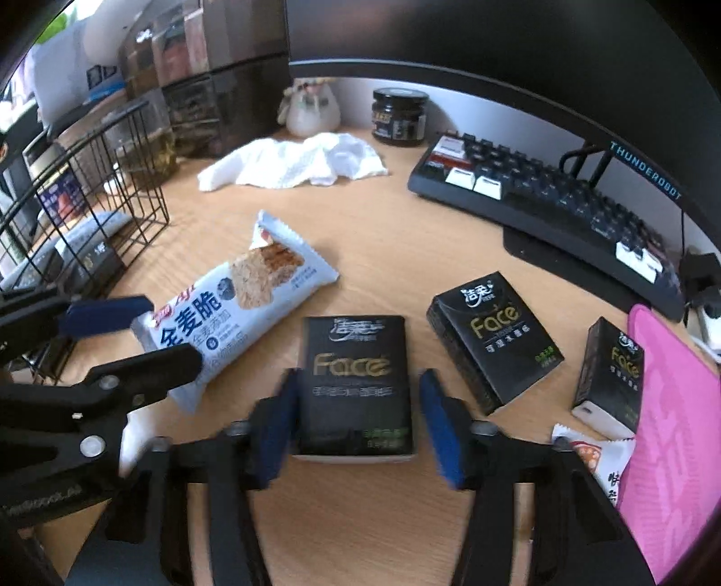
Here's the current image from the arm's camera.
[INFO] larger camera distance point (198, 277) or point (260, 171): point (260, 171)
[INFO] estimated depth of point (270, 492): 0.094 metres
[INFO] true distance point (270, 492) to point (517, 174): 0.278 metres
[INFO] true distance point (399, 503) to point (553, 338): 0.124 metres
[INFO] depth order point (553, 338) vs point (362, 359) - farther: point (553, 338)
